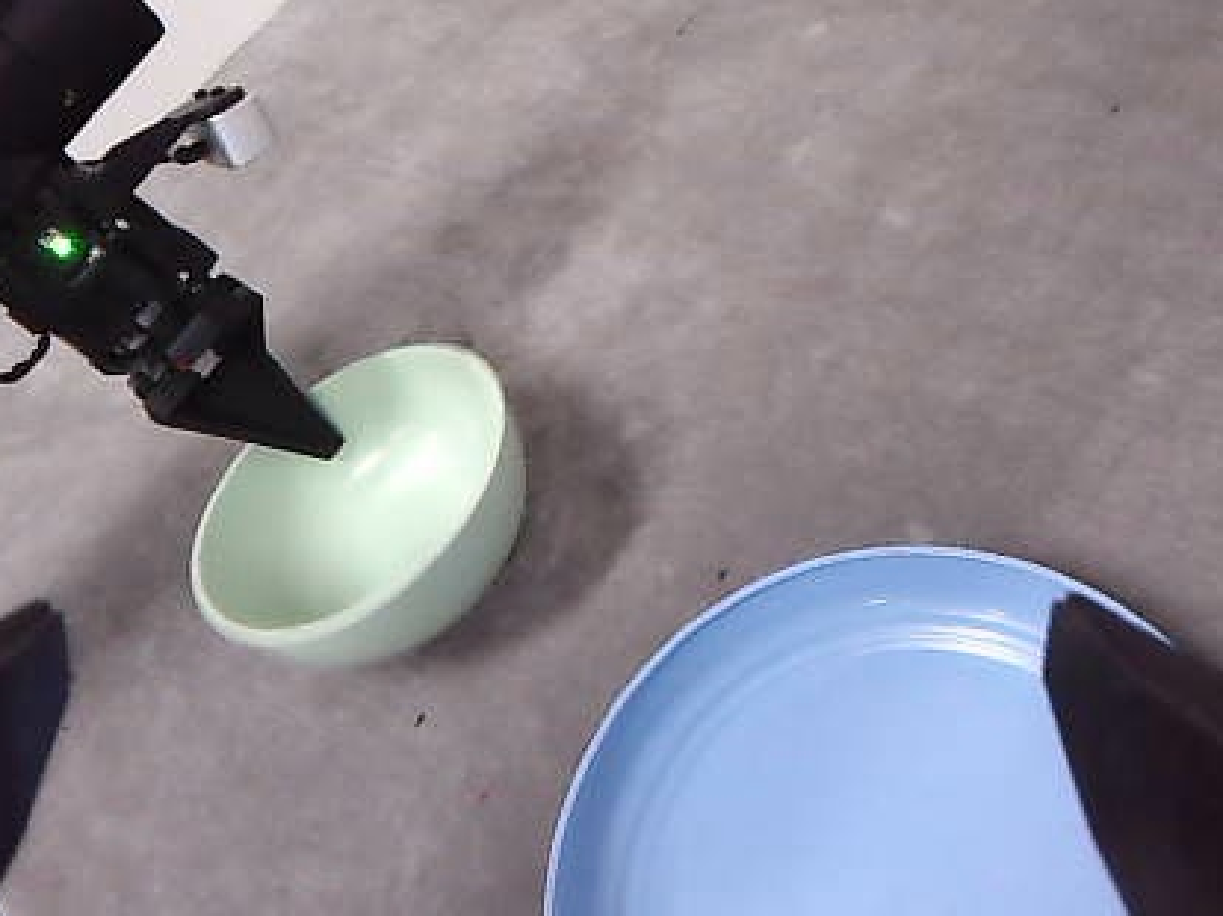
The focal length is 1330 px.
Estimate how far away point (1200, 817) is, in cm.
9.7
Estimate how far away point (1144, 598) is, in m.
0.396
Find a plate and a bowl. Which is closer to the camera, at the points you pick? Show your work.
Plate: at (822, 828), depth ≈ 38.6 cm
Bowl: at (344, 559), depth ≈ 53.3 cm
Compare the depths: 38.6 < 53.3
Closer to the camera: plate
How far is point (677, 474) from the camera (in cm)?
50.2
